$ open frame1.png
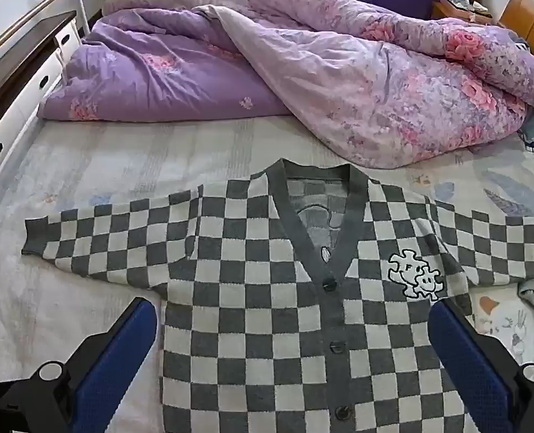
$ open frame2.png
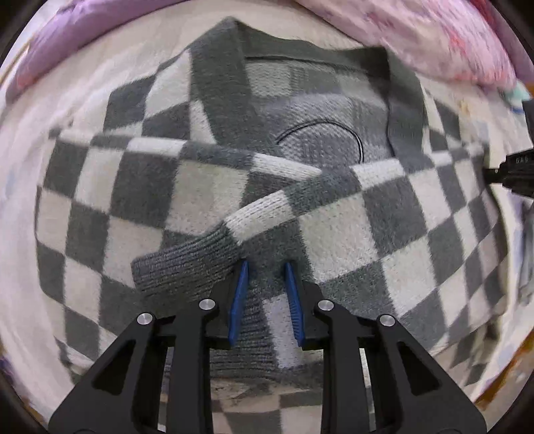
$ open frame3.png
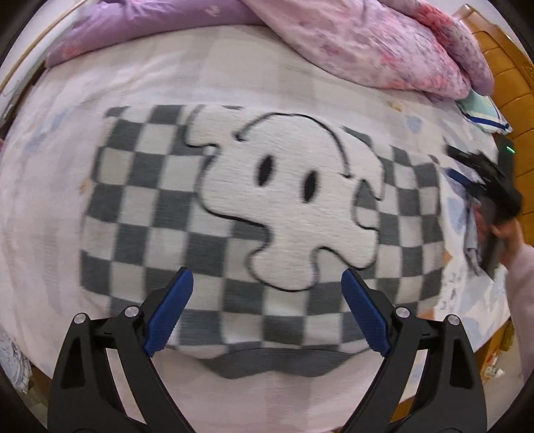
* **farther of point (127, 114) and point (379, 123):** point (379, 123)
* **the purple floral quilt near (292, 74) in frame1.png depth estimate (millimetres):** 829
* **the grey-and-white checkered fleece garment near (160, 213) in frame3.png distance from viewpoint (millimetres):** 235
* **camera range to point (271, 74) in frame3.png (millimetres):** 338
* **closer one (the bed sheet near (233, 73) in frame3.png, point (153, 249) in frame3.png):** point (153, 249) in frame3.png
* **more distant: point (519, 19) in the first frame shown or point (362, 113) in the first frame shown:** point (519, 19) in the first frame shown
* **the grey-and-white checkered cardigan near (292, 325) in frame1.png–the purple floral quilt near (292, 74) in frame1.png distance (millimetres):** 623
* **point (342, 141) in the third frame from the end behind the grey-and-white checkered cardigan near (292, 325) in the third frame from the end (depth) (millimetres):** 243
